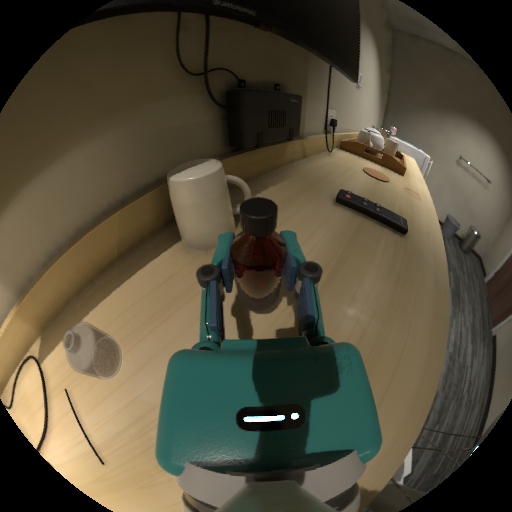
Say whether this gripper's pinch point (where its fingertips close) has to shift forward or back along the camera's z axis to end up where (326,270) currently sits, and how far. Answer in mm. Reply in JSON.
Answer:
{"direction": "forward", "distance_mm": 69}

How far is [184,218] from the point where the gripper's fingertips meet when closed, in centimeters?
11.1

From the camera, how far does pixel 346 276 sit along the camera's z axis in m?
0.198

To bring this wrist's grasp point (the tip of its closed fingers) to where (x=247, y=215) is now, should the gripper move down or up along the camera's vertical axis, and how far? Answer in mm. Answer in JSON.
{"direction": "up", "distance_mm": 18}

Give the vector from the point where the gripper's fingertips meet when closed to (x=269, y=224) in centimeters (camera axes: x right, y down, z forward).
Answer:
(0.5, -1.4, -4.7)

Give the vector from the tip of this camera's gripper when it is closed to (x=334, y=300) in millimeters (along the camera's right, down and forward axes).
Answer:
(85, 51, 42)

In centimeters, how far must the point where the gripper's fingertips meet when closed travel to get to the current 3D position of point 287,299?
7.3

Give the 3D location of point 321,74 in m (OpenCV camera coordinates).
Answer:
(0.208, -0.577, 0.318)

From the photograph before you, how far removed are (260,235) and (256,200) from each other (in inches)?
0.79

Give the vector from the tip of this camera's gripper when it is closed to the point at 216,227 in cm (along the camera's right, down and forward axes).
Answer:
(-5.0, -3.3, 7.5)

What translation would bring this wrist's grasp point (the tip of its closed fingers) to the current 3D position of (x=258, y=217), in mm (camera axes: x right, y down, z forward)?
(0, -17, -52)

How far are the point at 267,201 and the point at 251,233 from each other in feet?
0.066

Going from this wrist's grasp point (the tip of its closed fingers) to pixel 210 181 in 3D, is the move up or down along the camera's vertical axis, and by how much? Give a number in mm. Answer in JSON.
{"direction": "up", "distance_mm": 77}

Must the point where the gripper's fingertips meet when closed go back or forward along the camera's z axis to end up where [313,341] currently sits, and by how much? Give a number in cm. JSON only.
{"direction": "back", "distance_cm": 7.1}

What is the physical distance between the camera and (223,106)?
0.682 feet

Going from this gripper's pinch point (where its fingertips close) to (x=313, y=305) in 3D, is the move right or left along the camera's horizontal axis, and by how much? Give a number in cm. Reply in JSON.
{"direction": "right", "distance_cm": 2.7}

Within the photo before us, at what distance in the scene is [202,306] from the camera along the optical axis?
9.1 cm

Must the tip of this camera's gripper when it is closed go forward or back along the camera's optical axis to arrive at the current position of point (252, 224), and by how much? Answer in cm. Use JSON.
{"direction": "back", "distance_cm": 4.9}

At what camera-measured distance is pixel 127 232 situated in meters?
0.214

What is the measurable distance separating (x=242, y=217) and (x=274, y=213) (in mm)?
16
